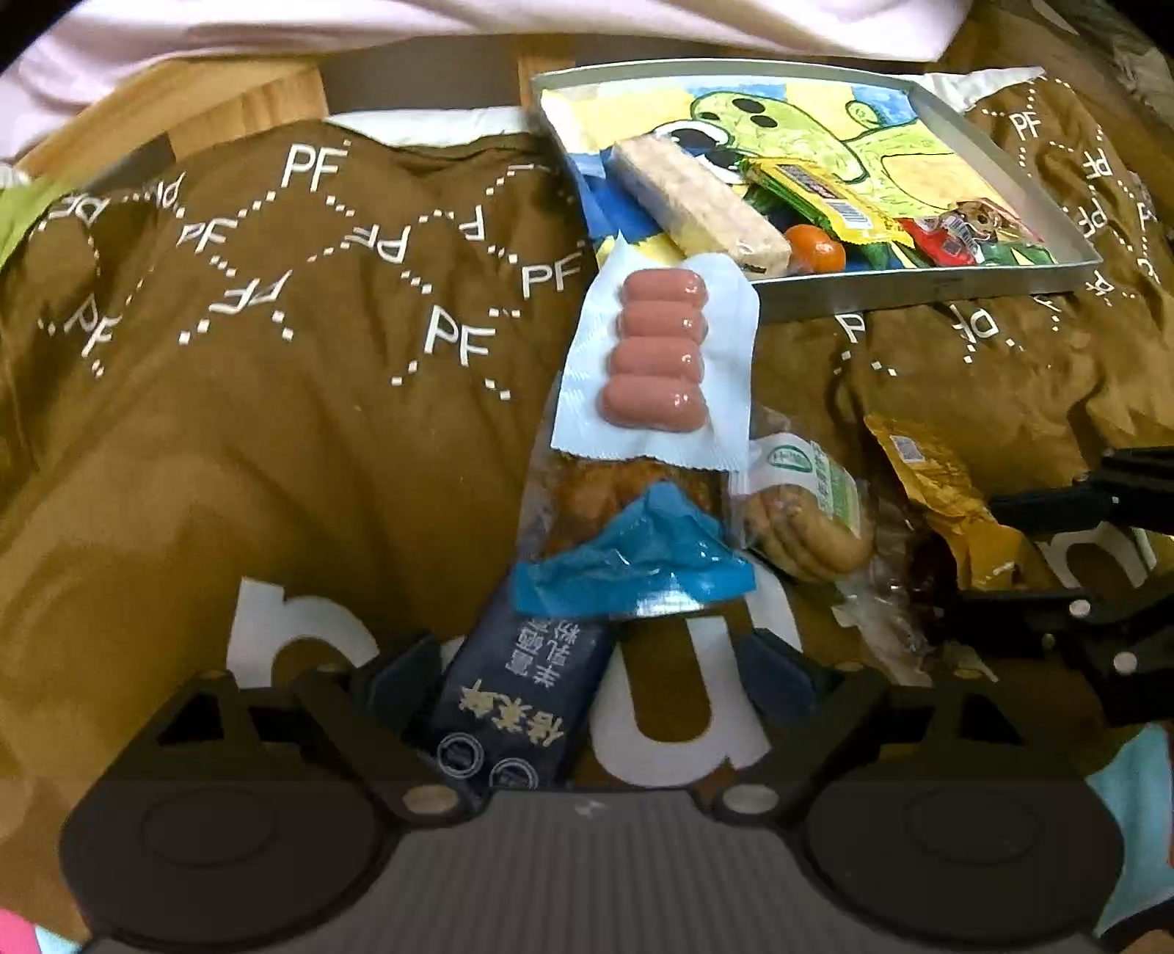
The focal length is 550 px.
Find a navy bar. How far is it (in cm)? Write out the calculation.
Pixel: (513, 697)
Edges: (449, 662), (579, 728)
Size in pixels = √((579 - 449)² + (728 - 662)²) = 146 px
Real size ≈ 3.8 cm
Depth = focal length · real size / size in pixels = 550 · 3.8 / 146 = 14.3 cm
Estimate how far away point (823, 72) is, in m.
0.32
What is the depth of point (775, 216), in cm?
26.0
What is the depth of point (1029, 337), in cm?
23.3
